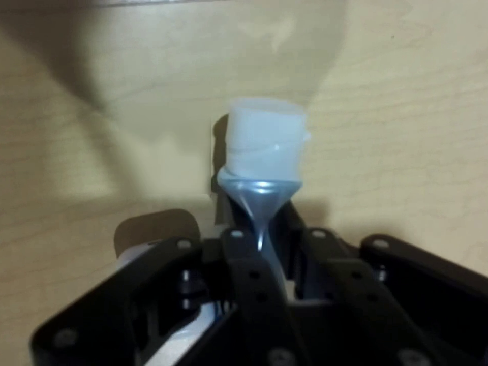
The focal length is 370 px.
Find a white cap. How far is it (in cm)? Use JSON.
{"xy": [267, 135], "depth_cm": 14.9}
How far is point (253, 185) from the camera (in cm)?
15.1
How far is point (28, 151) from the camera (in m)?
0.167
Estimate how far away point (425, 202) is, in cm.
20.5
